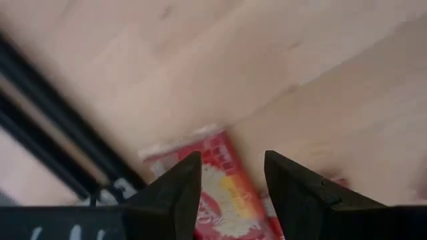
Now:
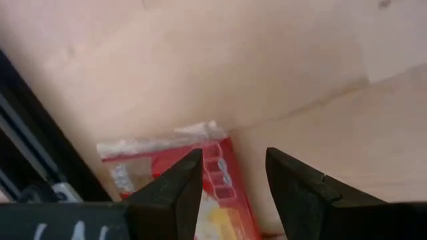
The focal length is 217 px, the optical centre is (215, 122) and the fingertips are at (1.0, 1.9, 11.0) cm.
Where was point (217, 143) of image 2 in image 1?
[218, 136]
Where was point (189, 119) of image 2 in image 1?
[197, 124]
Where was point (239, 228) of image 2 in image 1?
[241, 188]
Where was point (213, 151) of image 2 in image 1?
[217, 141]
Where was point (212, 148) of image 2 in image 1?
[215, 139]
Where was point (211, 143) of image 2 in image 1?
[214, 137]
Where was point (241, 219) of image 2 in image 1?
[241, 182]
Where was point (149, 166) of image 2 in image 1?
[177, 158]
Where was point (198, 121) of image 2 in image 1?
[203, 124]
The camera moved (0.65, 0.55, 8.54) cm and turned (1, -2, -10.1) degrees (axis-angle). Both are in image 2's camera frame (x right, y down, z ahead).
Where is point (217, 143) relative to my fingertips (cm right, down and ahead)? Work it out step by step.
Same point in image 1: (218, 136)
Lens distortion: small
Corrected for the turn = (218, 136) rotated by (-1, 2, 10.1) degrees = (223, 141)
Shift in x = 223 - 217 = 6 px, too small to triangulate
Estimated depth ≈ 13.7 cm
Right of the camera = (x - centre x) · depth / focal length = (217 - 215) · 13.7 / 217 = 0.1 cm
Down from the camera = (y - centre y) · depth / focal length = (143 - 122) · 13.7 / 217 = 1.3 cm
From the fingertips = (right, down, depth) - fingertips = (0.1, 1.3, 13.7) - (1.0, 1.9, 11.0) = (-0.9, -0.6, 2.7) cm
Would closing now pinch that exact spot? no
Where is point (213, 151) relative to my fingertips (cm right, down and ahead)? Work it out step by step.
Same point in image 1: (217, 141)
Lens distortion: small
Corrected for the turn = (217, 141) rotated by (-1, 2, 10.1) degrees = (221, 146)
Shift in x = 221 - 213 = 8 px, too small to triangulate
Estimated depth ≈ 13.4 cm
Right of the camera = (x - centre x) · depth / focal length = (213 - 215) · 13.4 / 217 = -0.1 cm
Down from the camera = (y - centre y) · depth / focal length = (151 - 122) · 13.4 / 217 = 1.8 cm
From the fingertips = (right, down, depth) - fingertips = (-0.1, 1.8, 13.4) - (1.0, 1.9, 11.0) = (-1.1, -0.1, 2.4) cm
Would closing now pinch that exact spot? no
